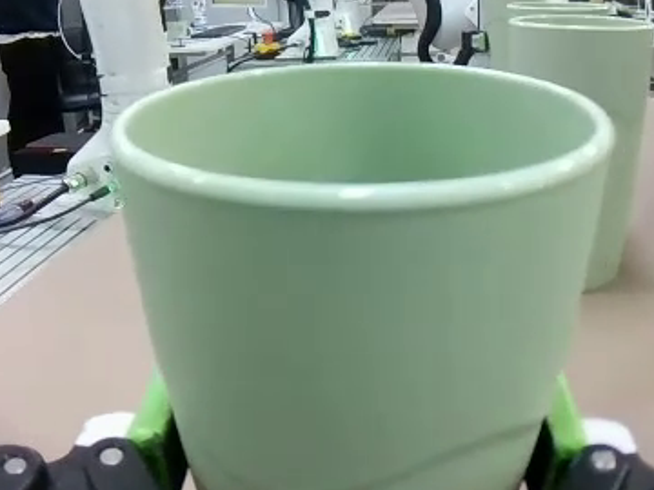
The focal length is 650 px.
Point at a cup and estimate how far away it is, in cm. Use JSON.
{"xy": [362, 389], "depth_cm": 7.2}
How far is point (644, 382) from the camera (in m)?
0.28
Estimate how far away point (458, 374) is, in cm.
7.3
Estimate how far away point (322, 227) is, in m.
0.06
